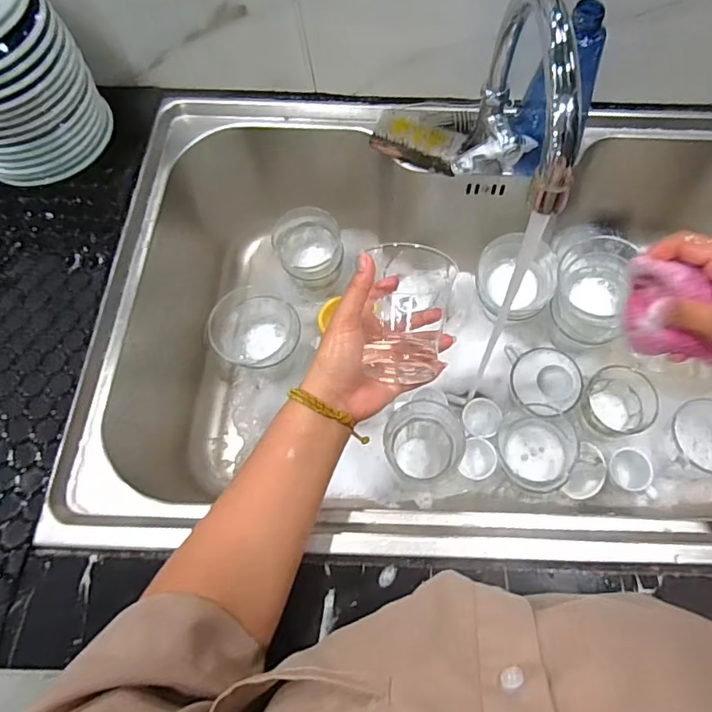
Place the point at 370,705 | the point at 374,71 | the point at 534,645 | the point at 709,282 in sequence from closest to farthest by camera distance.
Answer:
the point at 370,705 < the point at 534,645 < the point at 709,282 < the point at 374,71

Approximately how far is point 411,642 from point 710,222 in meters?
0.667

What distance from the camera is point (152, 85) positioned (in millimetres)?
606

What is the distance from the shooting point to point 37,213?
22.88 inches

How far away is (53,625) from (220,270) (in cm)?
42.1

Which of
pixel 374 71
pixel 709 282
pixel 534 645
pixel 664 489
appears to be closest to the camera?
pixel 534 645

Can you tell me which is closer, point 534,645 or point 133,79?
point 534,645

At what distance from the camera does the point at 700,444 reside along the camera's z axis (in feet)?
2.025

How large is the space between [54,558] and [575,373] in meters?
0.551

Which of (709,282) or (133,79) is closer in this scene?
(709,282)

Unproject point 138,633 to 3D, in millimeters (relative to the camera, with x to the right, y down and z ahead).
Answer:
(-123, 159, 329)

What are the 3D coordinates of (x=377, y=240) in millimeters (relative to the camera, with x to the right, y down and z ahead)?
(35, -175, 751)

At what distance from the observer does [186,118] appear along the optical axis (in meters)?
0.620

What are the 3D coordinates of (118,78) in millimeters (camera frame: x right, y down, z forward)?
(-272, -324, 602)

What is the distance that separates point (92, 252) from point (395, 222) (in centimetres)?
36.7

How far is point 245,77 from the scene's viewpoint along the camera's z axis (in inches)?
23.20

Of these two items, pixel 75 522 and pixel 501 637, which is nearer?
pixel 501 637

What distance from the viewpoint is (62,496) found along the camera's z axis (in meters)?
0.462

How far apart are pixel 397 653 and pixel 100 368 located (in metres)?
0.379

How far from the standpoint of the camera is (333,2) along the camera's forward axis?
1.590 feet

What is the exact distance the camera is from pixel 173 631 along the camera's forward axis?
32.7cm

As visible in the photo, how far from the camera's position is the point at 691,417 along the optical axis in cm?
61.4

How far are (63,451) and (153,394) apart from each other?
0.108 metres
